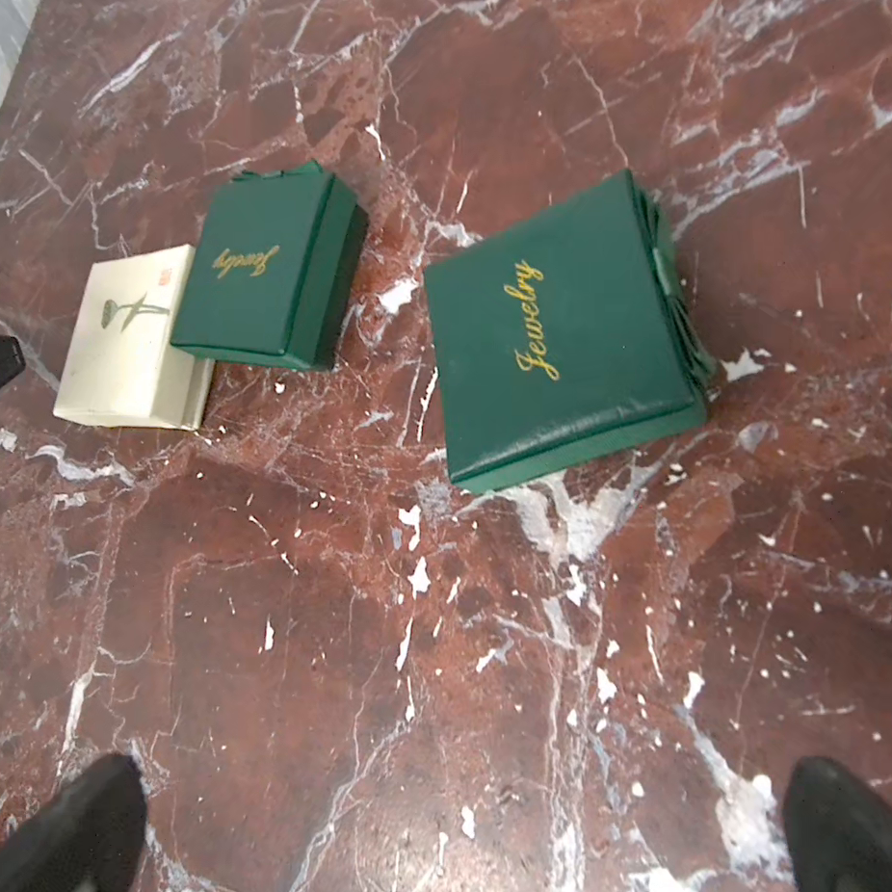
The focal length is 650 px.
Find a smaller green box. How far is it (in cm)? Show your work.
Pixel: (284, 225)
Endpoints: (249, 364), (296, 169)
Apparent size = √((296 − 249)² + (364 − 169)²) = 201 px
True size ≈ 9.2 cm
Distance from the camera = focal length × true size ÷ apparent size = 650 × 9.2 ÷ 201 = 29.8 cm
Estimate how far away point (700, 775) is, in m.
0.198
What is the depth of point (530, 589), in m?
0.241
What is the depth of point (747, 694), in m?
0.197
